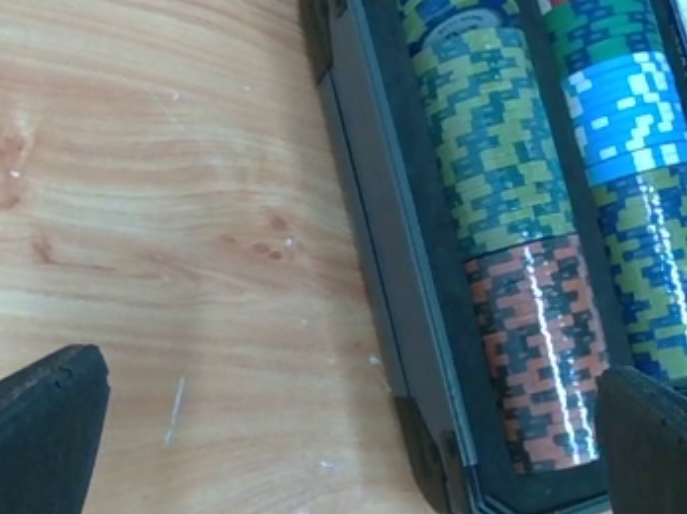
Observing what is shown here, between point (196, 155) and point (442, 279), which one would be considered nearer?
point (442, 279)

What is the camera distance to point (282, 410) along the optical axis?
288 mm

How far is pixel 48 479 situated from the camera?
122mm

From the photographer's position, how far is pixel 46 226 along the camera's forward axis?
10.87 inches

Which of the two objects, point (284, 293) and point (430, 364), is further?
point (284, 293)

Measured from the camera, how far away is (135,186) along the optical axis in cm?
28.7

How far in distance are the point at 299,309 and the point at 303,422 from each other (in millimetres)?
39

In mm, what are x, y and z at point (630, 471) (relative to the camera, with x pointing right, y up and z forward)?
(44, -33, 128)

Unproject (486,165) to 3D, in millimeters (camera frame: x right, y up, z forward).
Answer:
(43, 27, 257)

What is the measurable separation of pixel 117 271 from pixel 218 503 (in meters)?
0.082

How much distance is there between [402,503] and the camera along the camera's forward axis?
295mm

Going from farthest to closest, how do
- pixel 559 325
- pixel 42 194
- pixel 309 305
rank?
1. pixel 309 305
2. pixel 42 194
3. pixel 559 325

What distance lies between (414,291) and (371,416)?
0.059 m

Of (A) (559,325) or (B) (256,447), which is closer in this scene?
(A) (559,325)

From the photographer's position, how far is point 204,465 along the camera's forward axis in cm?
27.7

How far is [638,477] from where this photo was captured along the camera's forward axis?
12.5 centimetres

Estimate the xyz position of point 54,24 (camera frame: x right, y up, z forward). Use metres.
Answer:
(-0.097, 0.078, 0.289)

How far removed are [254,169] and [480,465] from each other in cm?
12.7

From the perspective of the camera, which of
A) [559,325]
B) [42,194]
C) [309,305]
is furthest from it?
[309,305]

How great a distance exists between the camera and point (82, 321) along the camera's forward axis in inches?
10.78

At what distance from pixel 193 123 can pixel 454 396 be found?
130mm

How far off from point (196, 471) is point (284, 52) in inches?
5.94

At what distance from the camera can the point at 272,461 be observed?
11.20 inches
